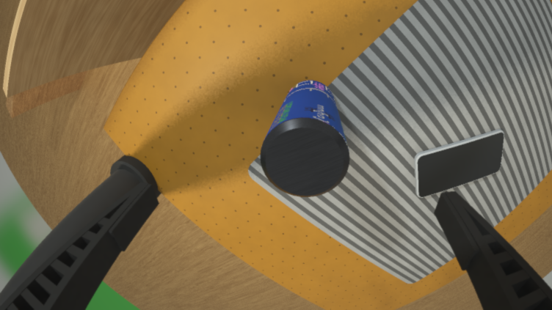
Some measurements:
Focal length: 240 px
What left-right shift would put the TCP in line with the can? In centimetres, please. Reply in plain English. Lining my fingers up with the can takes a sideways move of 0.4 centimetres to the right.
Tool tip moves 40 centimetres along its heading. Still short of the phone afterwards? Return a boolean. false
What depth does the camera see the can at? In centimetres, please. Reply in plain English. The can has a depth from the camera of 13.2 centimetres.
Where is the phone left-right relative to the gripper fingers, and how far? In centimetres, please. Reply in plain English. Laterally, the phone lies away from the gripper tips by 19.6 centimetres to the right.
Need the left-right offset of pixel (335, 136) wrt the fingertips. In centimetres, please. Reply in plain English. The off-center distance of pixel (335, 136) from the gripper centerline is 2.0 centimetres to the right.
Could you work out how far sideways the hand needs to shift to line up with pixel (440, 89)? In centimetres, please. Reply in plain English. Taken left-right from the claw, pixel (440, 89) is located 15.2 centimetres to the right.
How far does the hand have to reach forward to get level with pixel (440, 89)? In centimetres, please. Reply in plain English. Along the gripper's pointing direction, pixel (440, 89) lies ahead of the fingertips by 19.3 centimetres.
